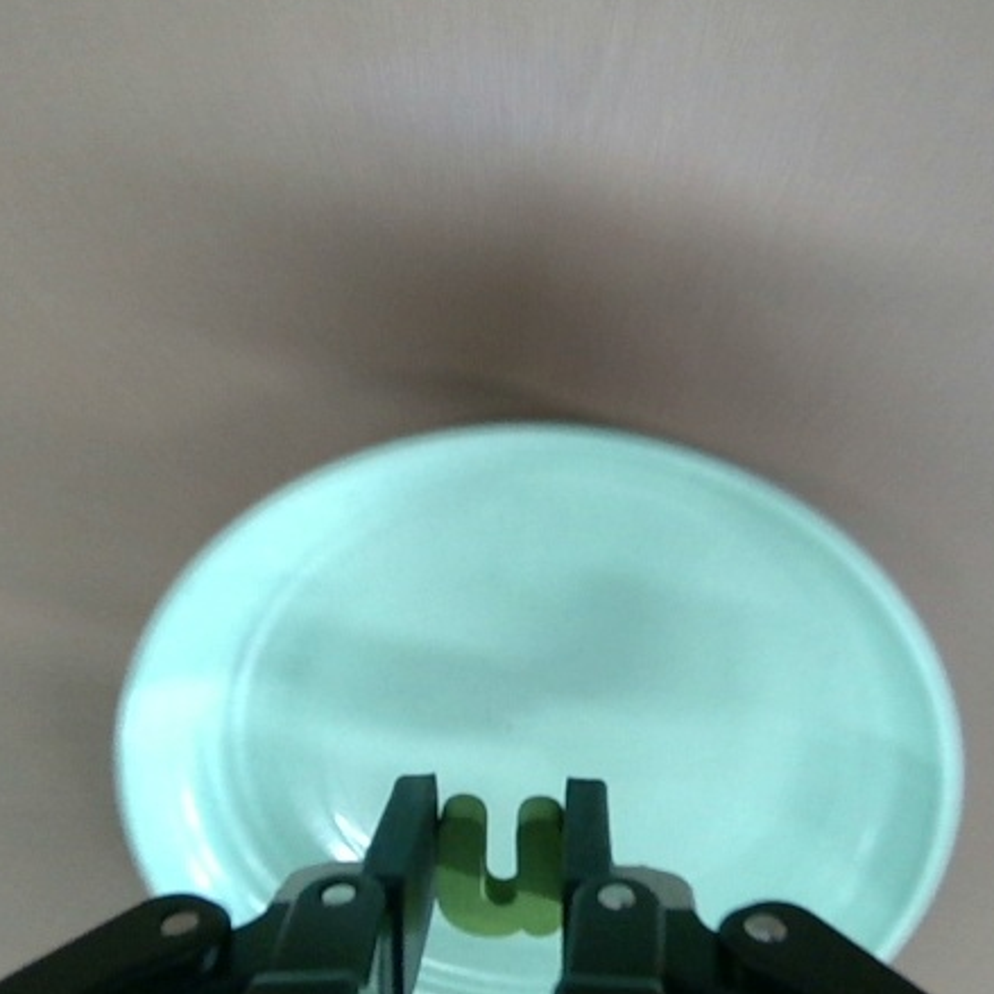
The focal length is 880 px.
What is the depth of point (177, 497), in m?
0.207
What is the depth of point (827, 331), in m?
0.189
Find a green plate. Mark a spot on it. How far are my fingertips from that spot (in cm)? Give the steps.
Where the fingertips would meet: pixel (505, 832), depth ≈ 16.4 cm
Green plate: pixel (508, 612), depth ≈ 21.2 cm
Ahead = object depth - fingertip depth = 21.2 - 16.4 = 4.8 cm
Right of the fingertips ≈ -0.2 cm
Down from the fingertips ≈ -3.6 cm
Straight-line distance = √(ahead² + right² + down²) = √(4.8² + (-0.2)² + (-3.6)²) = 6.0 cm
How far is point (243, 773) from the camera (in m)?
0.225
